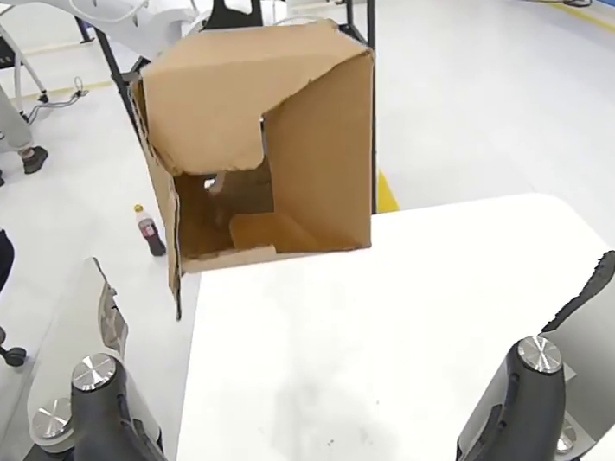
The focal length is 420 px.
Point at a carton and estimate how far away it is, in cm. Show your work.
Position in the image: (253, 121)
Edges: (152, 181), (371, 137)
Span in the image = √((371 − 152)² + (181 − 137)²) = 223 px
True span ≈ 8.2 cm
Distance = focal length × true span ÷ span in the image = 420 × 8.2 ÷ 223 = 15.4 cm
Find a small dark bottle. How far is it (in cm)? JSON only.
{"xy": [145, 222], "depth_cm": 167.0}
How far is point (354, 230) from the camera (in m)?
0.181
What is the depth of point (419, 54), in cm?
306.3
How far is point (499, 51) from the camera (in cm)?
295.6
